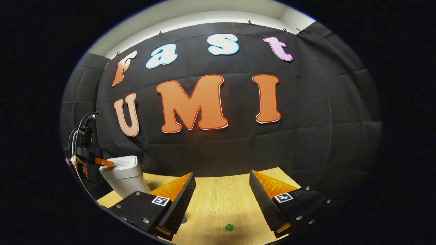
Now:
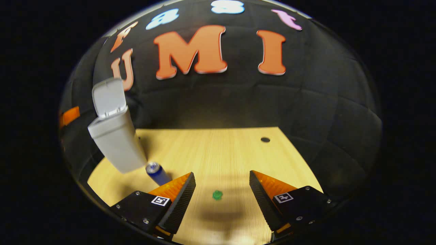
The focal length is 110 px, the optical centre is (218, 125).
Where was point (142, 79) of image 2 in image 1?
[147, 128]
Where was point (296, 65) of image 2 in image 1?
[290, 107]
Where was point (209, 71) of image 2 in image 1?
[212, 127]
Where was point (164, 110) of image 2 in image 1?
[171, 160]
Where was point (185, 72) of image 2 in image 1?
[189, 128]
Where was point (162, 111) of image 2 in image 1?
[169, 161]
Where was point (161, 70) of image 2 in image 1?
[166, 124]
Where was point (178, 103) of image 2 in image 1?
[184, 155]
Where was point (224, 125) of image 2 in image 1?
[229, 172]
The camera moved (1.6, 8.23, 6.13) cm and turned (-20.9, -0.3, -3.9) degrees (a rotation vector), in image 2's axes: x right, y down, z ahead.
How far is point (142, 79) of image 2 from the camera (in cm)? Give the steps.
Same point in image 1: (147, 128)
Lens distortion: too large to triangulate
Depth by eye ≈ 39.4 cm
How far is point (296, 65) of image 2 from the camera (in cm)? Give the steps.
Same point in image 1: (290, 107)
Lens distortion: too large to triangulate
Depth by eye ≈ 34.7 cm
